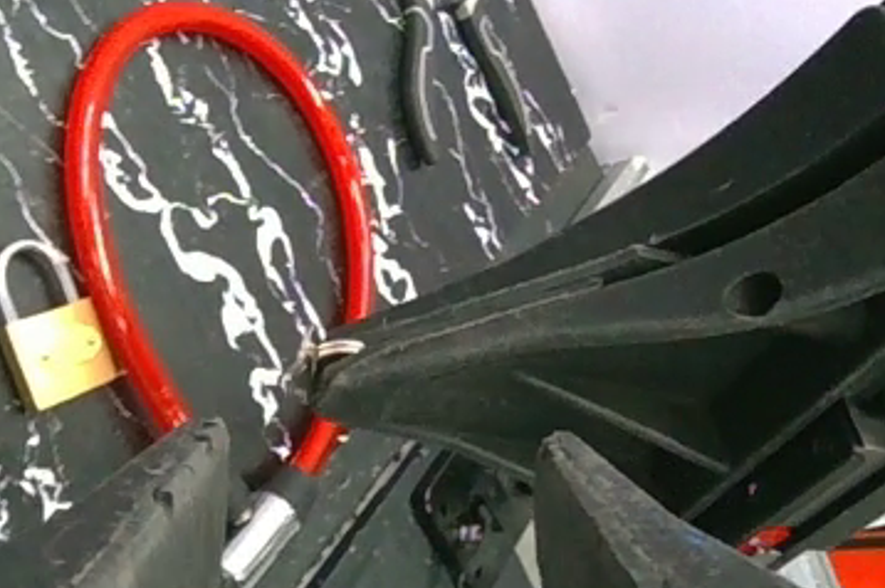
(1) What is the maximum extent of the brass padlock? No need to be exact.
Solution: 2 in
(2) narrower than 2 in, the brass padlock?
Solution: yes
